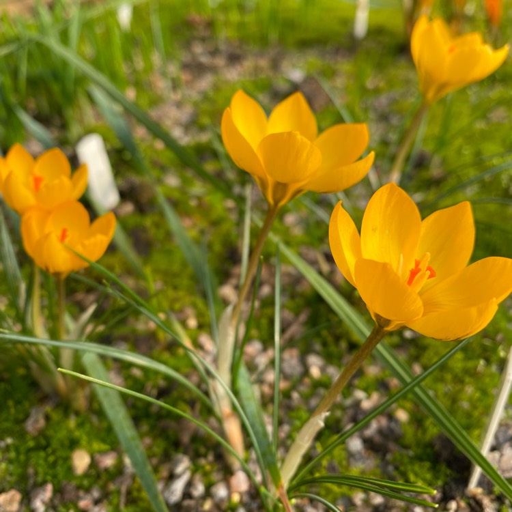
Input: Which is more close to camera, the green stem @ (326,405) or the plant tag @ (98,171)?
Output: The green stem
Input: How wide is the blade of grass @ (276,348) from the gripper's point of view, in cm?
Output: 0.2 cm
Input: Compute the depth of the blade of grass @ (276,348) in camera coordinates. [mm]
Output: 232 mm
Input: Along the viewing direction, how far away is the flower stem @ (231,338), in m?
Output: 0.248 m
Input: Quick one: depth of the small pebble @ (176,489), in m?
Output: 0.257 m
